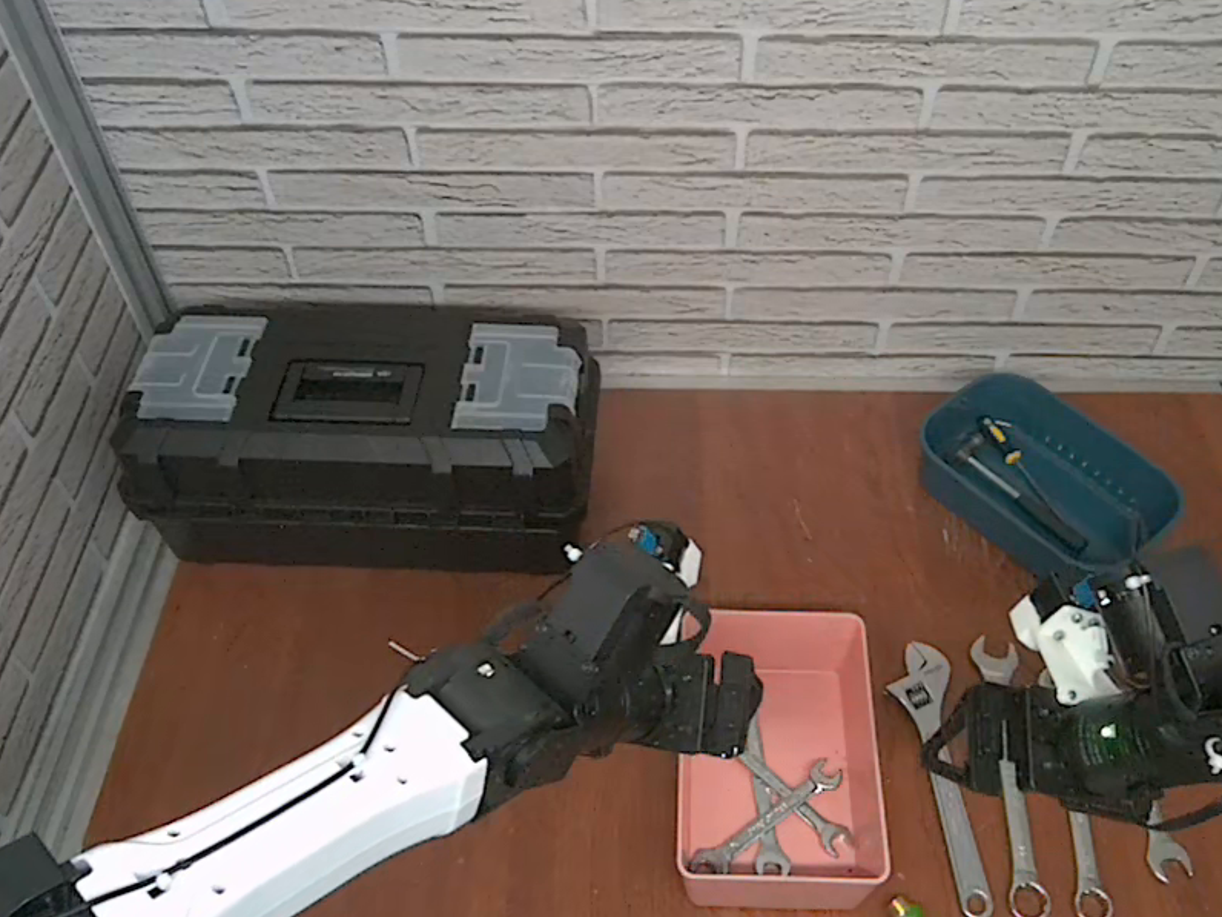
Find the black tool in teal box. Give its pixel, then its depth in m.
(989, 444), 1.170 m
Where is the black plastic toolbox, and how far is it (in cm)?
(479, 436), 93.0 cm
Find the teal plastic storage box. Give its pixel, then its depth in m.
(1081, 509), 1.142 m
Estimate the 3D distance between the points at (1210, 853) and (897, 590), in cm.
34.0
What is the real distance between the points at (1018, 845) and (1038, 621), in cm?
26.8
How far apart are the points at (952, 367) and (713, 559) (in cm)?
38.9
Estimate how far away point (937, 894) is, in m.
0.879
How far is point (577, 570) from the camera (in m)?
0.620
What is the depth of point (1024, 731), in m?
0.665
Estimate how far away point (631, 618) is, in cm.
60.8
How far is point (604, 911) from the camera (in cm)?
87.6
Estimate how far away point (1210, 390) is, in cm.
124.8
